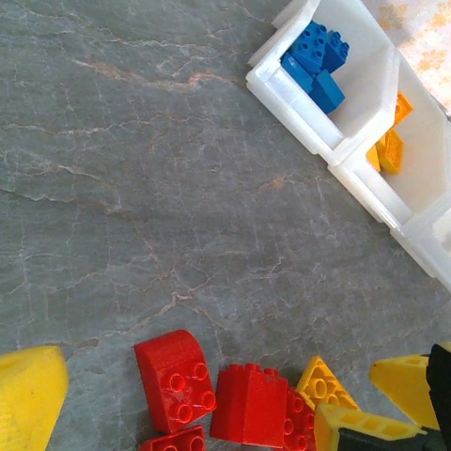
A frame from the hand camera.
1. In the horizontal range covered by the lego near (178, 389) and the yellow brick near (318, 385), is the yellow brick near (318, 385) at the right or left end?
right
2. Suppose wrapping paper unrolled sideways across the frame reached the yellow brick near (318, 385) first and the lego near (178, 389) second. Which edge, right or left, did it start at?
right
